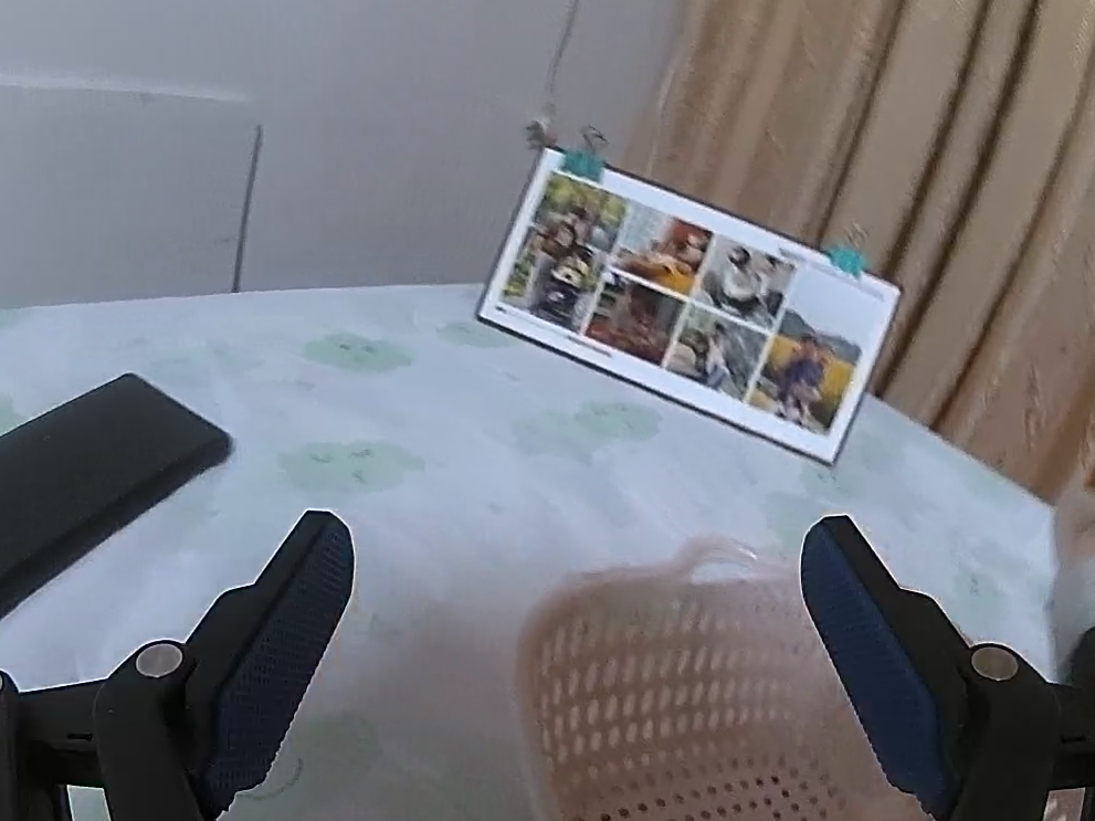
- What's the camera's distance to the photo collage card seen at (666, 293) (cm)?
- 49.5 centimeters
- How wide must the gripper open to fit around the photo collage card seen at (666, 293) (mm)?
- 141 millimeters
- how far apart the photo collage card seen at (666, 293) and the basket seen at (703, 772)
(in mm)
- 357 millimeters
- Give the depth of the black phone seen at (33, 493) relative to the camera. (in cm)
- 19.6 centimeters
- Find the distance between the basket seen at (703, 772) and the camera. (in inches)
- 7.2 inches
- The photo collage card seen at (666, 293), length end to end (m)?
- 0.291 meters
